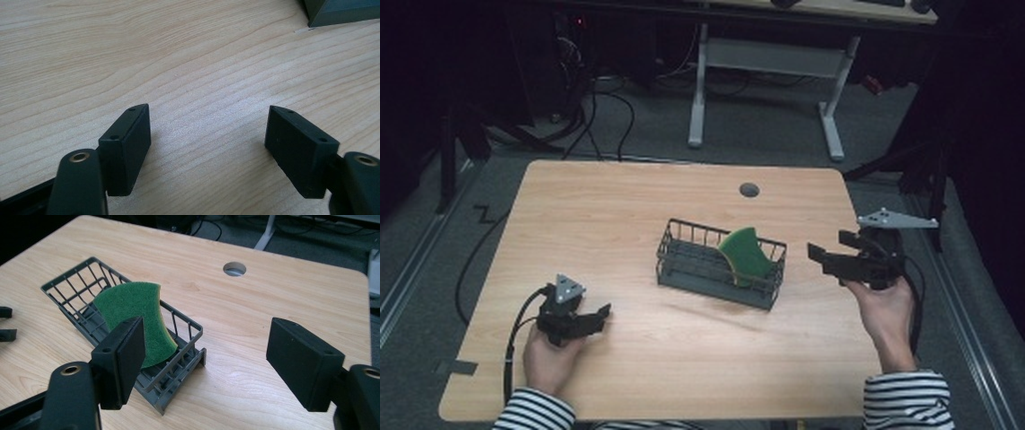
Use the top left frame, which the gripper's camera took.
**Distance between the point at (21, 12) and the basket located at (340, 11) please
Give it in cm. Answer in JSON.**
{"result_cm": 26.1}

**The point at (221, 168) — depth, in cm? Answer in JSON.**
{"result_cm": 10.5}

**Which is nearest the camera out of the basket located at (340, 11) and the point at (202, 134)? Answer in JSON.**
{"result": "point at (202, 134)"}

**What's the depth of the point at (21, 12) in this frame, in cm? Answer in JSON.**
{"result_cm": 16.4}

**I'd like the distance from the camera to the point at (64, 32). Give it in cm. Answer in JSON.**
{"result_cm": 15.3}

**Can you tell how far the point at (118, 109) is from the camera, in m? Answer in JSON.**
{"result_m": 0.121}

